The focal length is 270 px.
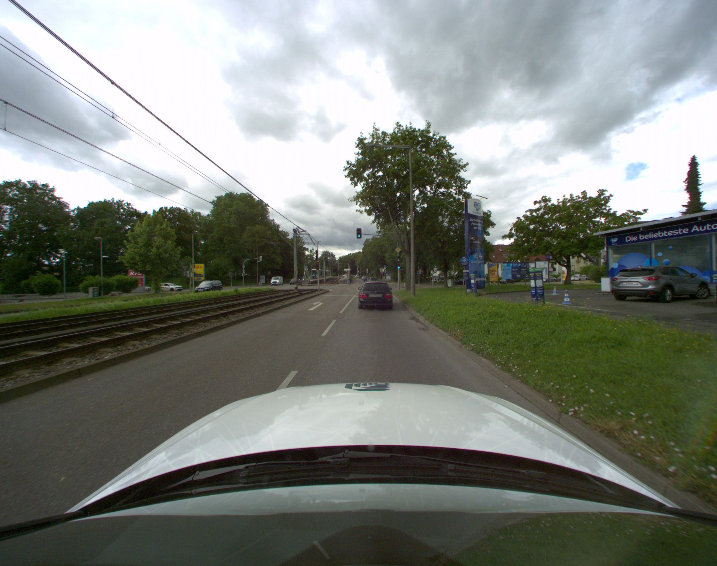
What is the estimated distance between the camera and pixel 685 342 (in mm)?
4218

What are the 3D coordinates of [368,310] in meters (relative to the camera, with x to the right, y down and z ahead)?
(0.51, 1.33, 13.61)

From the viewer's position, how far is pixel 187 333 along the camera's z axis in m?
7.21

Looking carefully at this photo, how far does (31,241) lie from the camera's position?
4867 cm

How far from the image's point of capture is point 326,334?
769 cm

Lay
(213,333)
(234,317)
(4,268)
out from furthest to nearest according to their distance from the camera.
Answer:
(4,268) > (234,317) > (213,333)

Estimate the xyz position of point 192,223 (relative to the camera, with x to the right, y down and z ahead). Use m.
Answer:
(-41.08, -14.55, 68.24)

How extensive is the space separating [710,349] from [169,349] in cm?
950

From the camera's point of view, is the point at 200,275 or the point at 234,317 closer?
the point at 234,317

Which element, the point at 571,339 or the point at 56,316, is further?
the point at 56,316

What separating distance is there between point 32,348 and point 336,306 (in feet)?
36.0

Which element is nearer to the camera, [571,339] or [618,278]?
[571,339]

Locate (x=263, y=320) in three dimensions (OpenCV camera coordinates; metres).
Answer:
(-3.53, 1.37, 10.21)

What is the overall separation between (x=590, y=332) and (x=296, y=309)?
1188 cm

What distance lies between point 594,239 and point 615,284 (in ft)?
50.5

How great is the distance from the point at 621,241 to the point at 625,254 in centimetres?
85

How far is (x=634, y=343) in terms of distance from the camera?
13.8ft

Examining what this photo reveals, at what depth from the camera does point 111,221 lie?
181 feet

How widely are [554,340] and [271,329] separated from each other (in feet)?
23.7

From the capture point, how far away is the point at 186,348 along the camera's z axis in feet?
20.6

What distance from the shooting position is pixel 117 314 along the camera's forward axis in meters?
11.9

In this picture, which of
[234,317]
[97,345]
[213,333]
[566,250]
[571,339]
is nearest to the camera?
[571,339]

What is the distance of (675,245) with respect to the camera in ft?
58.8
